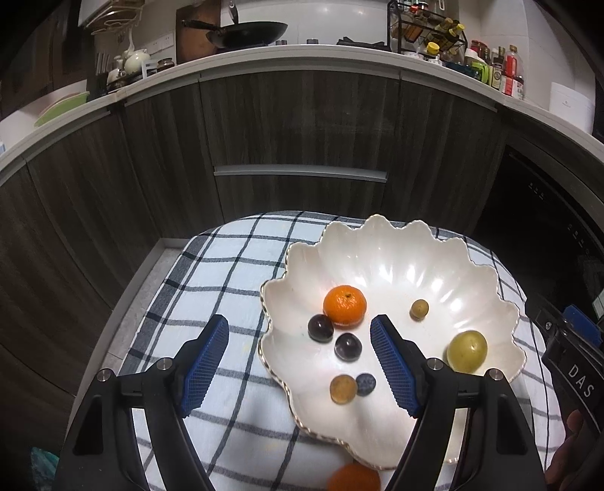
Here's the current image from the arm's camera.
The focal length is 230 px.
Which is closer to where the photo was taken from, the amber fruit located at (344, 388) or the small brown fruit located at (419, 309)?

The amber fruit

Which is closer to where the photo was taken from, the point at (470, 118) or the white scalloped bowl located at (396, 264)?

The white scalloped bowl located at (396, 264)

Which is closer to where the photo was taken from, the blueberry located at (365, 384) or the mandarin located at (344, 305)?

The blueberry

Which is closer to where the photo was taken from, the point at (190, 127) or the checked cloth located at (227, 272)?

The checked cloth located at (227, 272)

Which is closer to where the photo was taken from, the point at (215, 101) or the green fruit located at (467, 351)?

The green fruit located at (467, 351)

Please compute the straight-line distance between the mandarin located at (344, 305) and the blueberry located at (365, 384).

Around 83 mm

